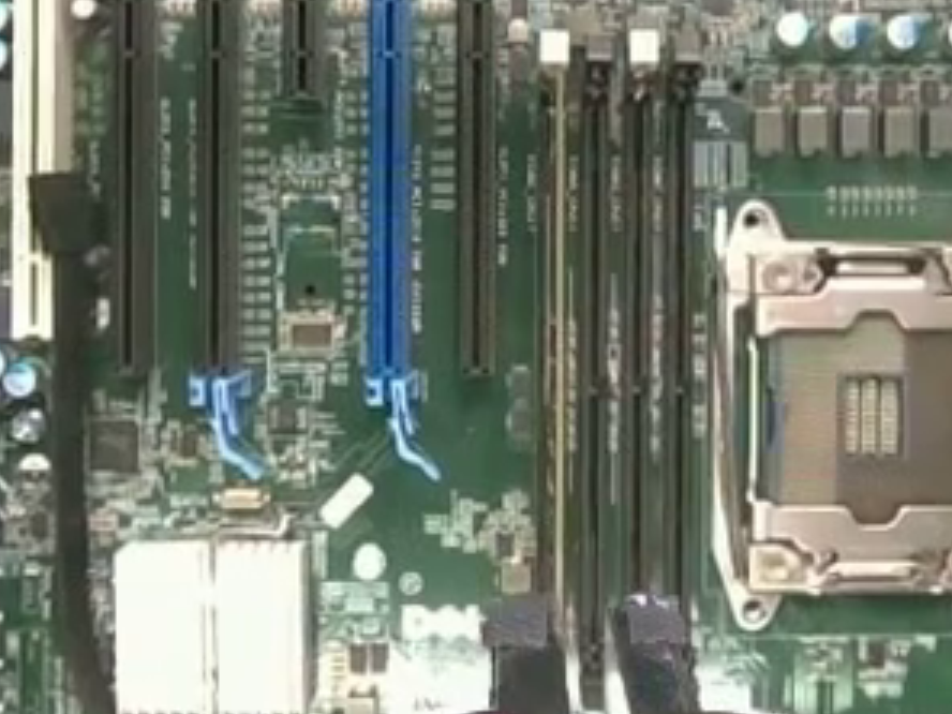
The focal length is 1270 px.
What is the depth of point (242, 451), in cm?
30.5
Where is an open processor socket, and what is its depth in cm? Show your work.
Position in the image: (863, 410)
Edge pixels: (867, 241), (872, 591)
Span in pixels = sqrt((872 - 867)^2 + (591 - 241)^2) = 350 px
Physical span ≈ 8.4 cm
Distance from the camera = focal length * physical span / span in pixels = 1270 * 8.4 / 350 = 30.5 cm
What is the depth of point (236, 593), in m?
0.296
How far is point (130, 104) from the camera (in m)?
0.300
